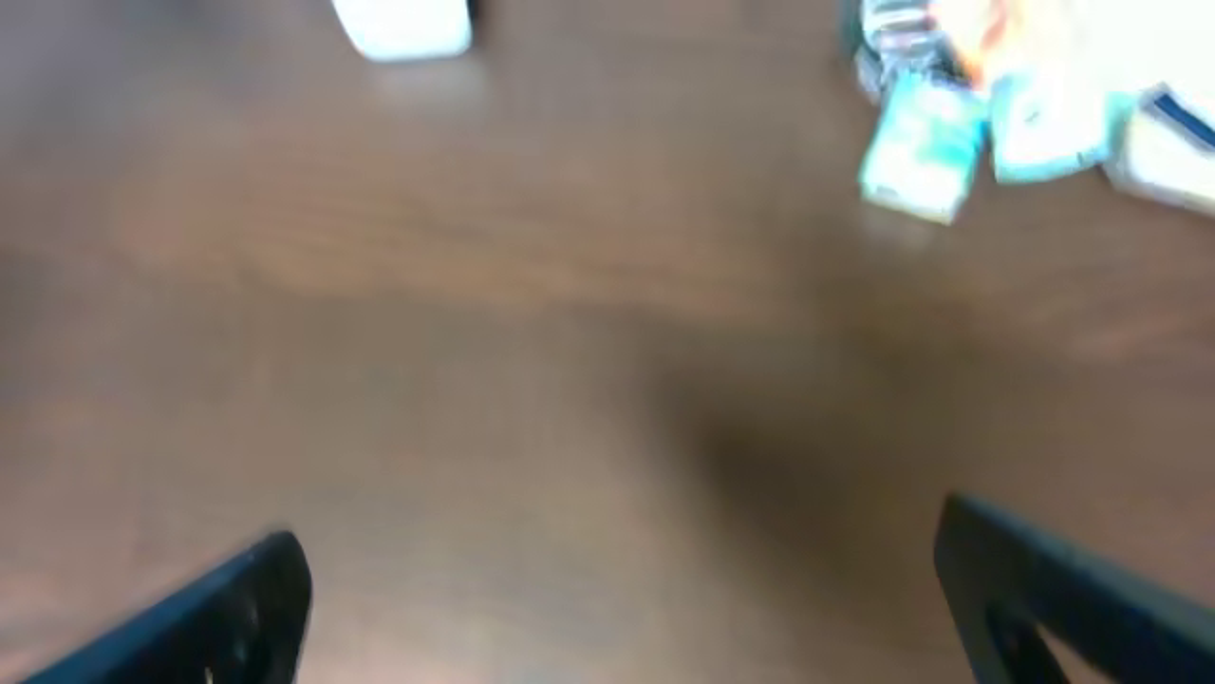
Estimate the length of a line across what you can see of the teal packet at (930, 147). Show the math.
True span ≈ 5.3 cm
Endpoints: (877, 132), (976, 161)
Apparent span = √((976 − 877)² + (161 − 132)²) = 103 px
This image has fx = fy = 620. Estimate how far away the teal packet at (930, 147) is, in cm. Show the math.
Distance = focal length × true span ÷ apparent span = 620 × 5.3 ÷ 103 = 31.9 cm
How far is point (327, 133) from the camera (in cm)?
40.8
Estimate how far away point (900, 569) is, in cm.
26.1
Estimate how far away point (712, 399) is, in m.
0.303
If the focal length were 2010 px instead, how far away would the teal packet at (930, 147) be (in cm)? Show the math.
Distance = focal length × true span ÷ apparent span = 2010 × 5.3 ÷ 103 = 103.4 cm
